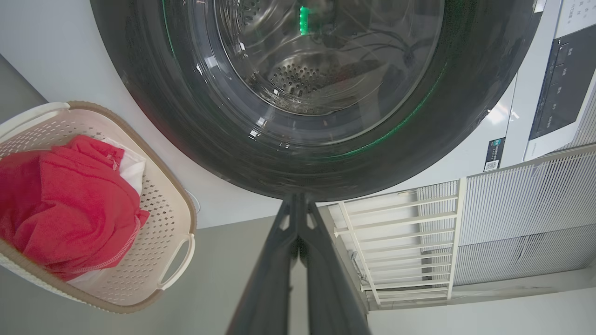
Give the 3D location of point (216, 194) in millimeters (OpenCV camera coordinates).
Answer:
(-166, 35, 458)

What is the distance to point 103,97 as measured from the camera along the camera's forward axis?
375 millimetres

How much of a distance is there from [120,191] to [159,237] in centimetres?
15.6

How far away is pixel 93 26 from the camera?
31.5 cm

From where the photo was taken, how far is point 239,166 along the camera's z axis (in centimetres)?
39.2

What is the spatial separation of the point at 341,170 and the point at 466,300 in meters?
2.395

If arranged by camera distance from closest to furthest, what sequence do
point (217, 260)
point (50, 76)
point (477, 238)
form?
point (50, 76)
point (217, 260)
point (477, 238)

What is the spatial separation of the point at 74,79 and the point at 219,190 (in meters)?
0.308

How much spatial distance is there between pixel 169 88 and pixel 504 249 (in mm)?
2395

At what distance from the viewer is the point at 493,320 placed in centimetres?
176.8

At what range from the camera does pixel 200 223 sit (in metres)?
0.520

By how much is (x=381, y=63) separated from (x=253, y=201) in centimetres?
32.5

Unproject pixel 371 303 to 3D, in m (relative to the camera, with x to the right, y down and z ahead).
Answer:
(0.735, 1.257, 2.235)

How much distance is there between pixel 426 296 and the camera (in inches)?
82.41

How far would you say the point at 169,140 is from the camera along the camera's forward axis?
37.8 centimetres

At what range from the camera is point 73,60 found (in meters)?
0.349

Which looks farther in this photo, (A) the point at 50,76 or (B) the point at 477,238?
(B) the point at 477,238

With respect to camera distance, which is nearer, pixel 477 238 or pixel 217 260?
pixel 217 260

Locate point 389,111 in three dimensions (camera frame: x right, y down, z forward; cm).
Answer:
(14.0, -10.0, 34.3)

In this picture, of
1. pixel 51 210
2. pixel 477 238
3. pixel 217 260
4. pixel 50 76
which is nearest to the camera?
pixel 51 210

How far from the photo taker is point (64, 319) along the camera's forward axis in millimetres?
352

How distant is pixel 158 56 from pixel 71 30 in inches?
6.67
